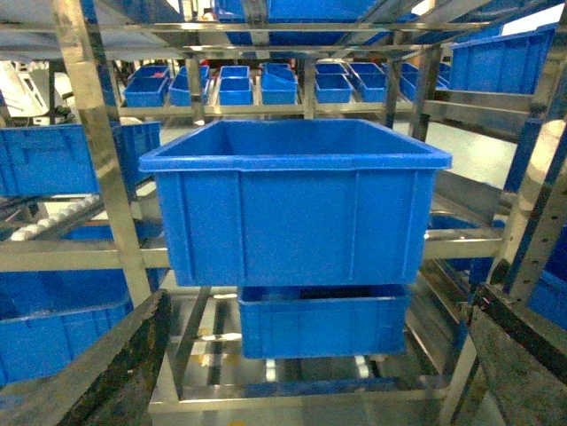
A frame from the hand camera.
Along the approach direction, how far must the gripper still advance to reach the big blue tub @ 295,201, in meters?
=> 0.291
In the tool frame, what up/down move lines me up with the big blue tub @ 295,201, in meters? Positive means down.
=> 0.118
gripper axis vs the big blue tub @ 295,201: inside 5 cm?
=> Nope.
